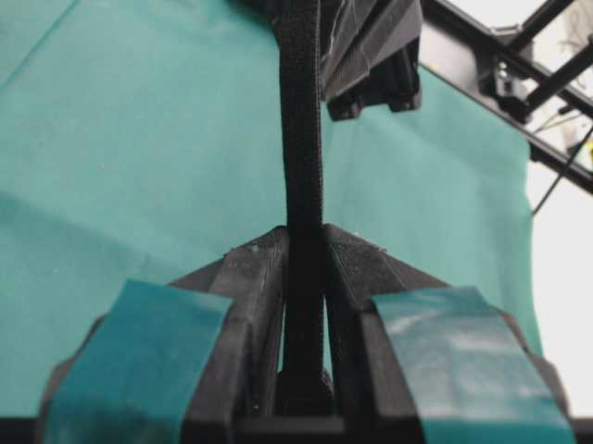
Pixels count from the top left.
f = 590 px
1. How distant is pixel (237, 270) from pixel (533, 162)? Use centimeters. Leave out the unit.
77.5
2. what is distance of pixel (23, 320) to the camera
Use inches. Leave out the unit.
13.4
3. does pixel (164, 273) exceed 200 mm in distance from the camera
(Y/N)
Y
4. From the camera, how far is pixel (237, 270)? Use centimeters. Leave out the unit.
10.8
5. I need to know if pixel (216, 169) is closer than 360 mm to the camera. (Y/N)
N
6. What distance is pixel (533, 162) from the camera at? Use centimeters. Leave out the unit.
79.7
